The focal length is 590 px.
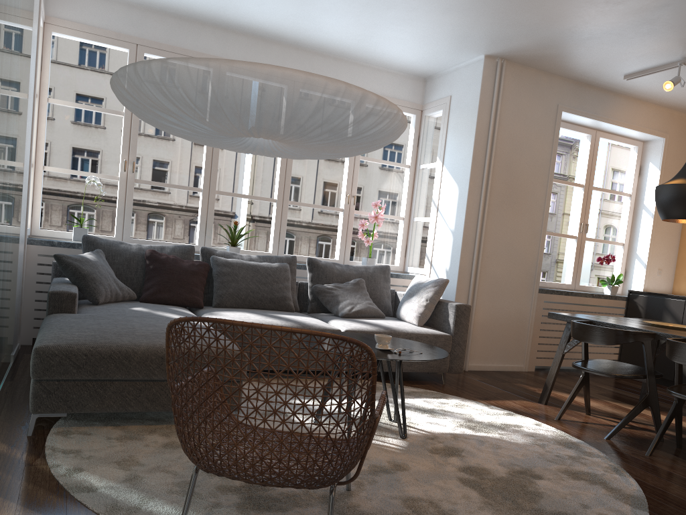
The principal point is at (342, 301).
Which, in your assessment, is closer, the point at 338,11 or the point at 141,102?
the point at 141,102

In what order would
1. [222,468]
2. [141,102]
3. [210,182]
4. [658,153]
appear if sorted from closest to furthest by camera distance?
[222,468], [141,102], [210,182], [658,153]

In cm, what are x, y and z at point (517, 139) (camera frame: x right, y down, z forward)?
(159, -149, 541)

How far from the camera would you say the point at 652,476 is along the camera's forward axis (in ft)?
9.75

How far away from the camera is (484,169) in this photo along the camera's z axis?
17.4ft

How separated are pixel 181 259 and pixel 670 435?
3.63 meters

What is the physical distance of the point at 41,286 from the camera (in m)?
4.51

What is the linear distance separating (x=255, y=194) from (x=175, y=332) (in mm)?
54713

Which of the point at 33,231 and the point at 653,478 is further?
the point at 33,231

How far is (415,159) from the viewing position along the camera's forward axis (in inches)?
239

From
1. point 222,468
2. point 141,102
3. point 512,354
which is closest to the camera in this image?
point 222,468

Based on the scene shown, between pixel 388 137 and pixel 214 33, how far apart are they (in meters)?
2.97

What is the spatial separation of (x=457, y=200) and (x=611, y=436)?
2572mm

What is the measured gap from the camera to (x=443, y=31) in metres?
4.73

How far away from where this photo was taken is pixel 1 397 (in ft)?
10.2

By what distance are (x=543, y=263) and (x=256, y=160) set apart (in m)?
29.2

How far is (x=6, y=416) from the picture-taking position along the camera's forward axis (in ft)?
9.34

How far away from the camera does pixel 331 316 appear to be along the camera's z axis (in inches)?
187

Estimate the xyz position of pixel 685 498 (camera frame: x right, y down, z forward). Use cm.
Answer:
(157, 90, 271)

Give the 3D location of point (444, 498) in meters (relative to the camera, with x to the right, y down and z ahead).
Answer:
(0.41, 0.79, 2.39)

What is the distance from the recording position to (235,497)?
7.14ft

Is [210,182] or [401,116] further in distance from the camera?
[210,182]

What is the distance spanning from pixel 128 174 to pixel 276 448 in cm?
355
